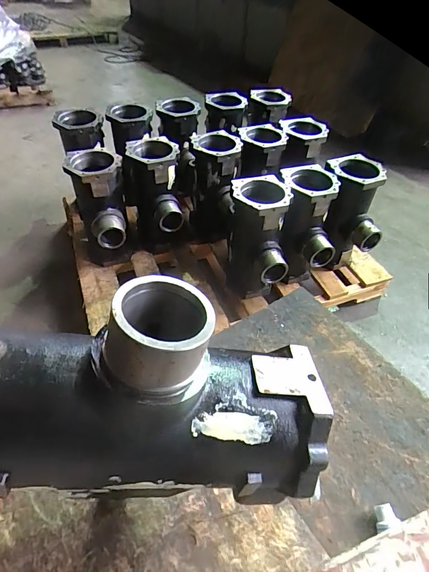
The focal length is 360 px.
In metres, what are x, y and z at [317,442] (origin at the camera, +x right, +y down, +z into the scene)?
(0.114, 0.173, 0.401)

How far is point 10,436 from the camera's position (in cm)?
34.5

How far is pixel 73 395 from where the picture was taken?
14.01 inches

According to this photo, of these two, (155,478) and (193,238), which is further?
(193,238)

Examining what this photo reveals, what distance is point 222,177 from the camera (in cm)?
128.8

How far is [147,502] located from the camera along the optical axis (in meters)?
0.589

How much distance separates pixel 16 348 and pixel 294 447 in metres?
0.317

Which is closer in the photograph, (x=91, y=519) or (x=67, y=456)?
(x=67, y=456)

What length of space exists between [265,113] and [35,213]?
1.247 m

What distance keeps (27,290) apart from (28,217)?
19.68 inches

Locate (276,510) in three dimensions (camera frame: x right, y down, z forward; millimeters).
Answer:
(100, 362, 584)

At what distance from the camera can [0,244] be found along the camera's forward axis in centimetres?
179.2

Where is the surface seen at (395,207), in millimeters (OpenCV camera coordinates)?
(929, -401, 1852)

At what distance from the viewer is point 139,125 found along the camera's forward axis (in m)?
1.458

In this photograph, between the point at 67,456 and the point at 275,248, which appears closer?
the point at 67,456

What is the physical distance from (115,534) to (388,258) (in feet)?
5.429

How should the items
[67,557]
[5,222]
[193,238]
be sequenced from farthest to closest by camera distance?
1. [5,222]
2. [193,238]
3. [67,557]

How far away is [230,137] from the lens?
1.302 metres

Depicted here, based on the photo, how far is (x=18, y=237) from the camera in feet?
5.933

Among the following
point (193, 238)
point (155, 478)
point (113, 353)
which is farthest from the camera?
point (193, 238)

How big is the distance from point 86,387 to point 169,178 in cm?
101.0

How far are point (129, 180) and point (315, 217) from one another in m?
0.696

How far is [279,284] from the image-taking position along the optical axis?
137.6 centimetres
